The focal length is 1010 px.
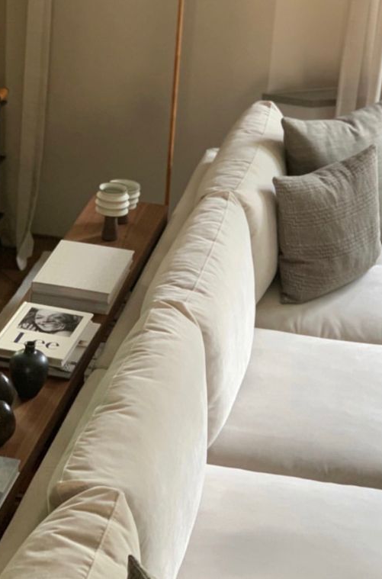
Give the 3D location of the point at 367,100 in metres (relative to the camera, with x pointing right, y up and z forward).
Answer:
(0.67, 0.71, 3.81)

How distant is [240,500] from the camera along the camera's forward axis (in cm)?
212

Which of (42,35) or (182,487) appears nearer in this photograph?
(182,487)

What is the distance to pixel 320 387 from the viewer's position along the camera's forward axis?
255 cm

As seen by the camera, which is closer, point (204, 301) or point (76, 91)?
point (204, 301)

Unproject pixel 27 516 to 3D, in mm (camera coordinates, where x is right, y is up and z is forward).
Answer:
(-290, -403, 1819)

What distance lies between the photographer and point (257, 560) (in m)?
1.94

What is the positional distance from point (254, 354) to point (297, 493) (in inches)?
23.5

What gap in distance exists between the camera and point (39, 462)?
2.44 meters

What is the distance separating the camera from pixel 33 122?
12.7 feet

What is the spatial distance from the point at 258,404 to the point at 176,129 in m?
1.80

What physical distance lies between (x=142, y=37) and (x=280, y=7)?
1.77 feet

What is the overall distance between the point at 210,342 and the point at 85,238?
3.05 feet

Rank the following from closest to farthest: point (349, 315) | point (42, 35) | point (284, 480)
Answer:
point (284, 480) → point (349, 315) → point (42, 35)

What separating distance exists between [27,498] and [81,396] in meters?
0.47

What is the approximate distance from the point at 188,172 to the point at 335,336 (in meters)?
1.42

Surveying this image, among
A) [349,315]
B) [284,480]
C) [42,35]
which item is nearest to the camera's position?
[284,480]

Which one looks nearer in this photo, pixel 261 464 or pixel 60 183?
pixel 261 464

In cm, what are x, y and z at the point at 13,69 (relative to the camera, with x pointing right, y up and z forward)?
(-69, 85, 389)

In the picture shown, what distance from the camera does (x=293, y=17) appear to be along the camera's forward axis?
3801 millimetres

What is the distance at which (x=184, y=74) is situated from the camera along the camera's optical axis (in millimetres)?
3904

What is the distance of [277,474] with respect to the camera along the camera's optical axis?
227 cm

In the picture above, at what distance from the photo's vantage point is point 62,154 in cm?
409
